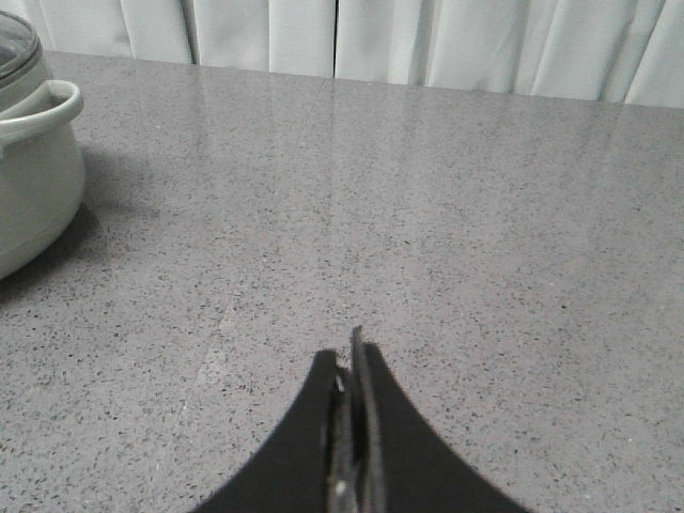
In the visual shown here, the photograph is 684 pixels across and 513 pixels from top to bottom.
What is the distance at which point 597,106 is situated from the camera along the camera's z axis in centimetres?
68.3

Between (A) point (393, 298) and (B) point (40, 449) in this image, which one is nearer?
(B) point (40, 449)

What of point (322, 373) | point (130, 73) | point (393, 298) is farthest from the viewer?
point (130, 73)

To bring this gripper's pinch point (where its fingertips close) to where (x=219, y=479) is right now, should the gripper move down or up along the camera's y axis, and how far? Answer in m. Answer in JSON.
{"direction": "down", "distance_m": 0.087}

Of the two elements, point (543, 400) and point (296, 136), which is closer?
point (543, 400)

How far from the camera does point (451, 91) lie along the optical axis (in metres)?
0.705

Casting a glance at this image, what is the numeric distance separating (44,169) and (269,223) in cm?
16.9

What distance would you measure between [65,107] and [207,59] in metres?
0.446

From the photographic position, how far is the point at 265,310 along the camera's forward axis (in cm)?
36.3

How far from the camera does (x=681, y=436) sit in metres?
0.299

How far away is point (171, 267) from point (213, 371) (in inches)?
4.19

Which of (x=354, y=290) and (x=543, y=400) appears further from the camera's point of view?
(x=354, y=290)

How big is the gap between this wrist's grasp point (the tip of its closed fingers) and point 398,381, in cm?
21.4

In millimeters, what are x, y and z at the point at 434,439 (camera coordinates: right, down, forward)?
(14, 29, 78)

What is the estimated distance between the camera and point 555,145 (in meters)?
0.587

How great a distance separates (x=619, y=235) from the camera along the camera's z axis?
1.488 ft

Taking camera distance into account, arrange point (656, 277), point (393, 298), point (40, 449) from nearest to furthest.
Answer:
point (40, 449) < point (393, 298) < point (656, 277)

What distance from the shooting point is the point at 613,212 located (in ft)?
1.590

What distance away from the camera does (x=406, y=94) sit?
691 mm

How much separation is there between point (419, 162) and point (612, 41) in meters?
0.323

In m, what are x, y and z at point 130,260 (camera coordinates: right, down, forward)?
(-0.157, 0.012, 0.399)

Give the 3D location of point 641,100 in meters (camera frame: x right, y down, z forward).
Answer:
(0.396, -0.187, 0.694)

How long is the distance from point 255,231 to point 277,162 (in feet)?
0.388

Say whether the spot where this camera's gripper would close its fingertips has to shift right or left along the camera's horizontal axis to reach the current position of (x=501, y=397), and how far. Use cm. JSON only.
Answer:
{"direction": "right", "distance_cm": 9.4}

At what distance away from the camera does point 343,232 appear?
0.440 m

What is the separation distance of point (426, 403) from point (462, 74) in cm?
51.5

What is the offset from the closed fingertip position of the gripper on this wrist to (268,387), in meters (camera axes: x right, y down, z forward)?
(-0.045, 0.053, 0.196)
